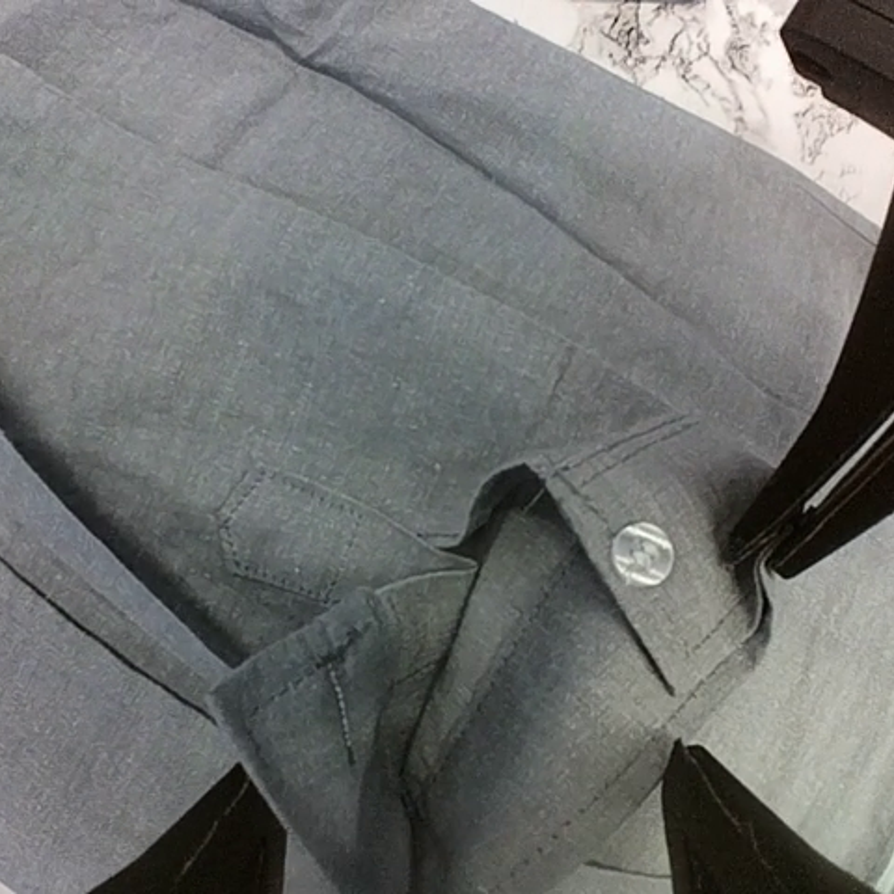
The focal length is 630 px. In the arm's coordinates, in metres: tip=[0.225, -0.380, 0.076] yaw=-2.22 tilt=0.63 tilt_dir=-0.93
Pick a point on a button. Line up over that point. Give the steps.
Button: at (641, 548)
Spot straight below the gripper: (455, 752)
Offset right in the picture: about 0.030 m
Offset up in the picture: about 0.039 m
Picture right, in the arm's axes = (cos(yaw), sin(yaw)) = (cos(-2.22), sin(-2.22)) = (-0.605, -0.797)
Picture up, in the arm's axes = (-sin(yaw), cos(yaw)) = (0.797, -0.605)
Move = offset right * picture right + offset up * picture up = 0.030 * (-0.605, -0.797) + 0.039 * (0.797, -0.605) = (0.013, -0.048) m
New position = tip + move = (0.225, -0.380) + (0.013, -0.048) = (0.238, -0.428) m
Distance to move = sqrt(0.013^2 + (-0.048)^2) = 0.050 m
Lined up before the move (within 0.02 m)? 0.050 >= 0.02, so no
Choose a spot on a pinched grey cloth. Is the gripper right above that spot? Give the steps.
Pinched grey cloth: at (298, 326)
Spot straight below the gripper: (455, 752)
Offset right in the picture: about -0.034 m
Offset up in the picture: about 0.100 m
Picture right, in the arm's axes = (cos(yaw), sin(yaw)) = (cos(-2.22), sin(-2.22)) = (-0.605, -0.797)
Picture up, in the arm's axes = (-sin(yaw), cos(yaw)) = (0.797, -0.605)
Move = offset right * picture right + offset up * picture up = -0.034 * (-0.605, -0.797) + 0.100 * (0.797, -0.605) = (0.100, -0.033) m
New position = tip + move = (0.225, -0.380) + (0.100, -0.033) = (0.325, -0.413) m
Distance to move = sqrt(0.100^2 + (-0.033)^2) = 0.105 m
Lined up (within 0.02 m)? 0.105 >= 0.02, so no
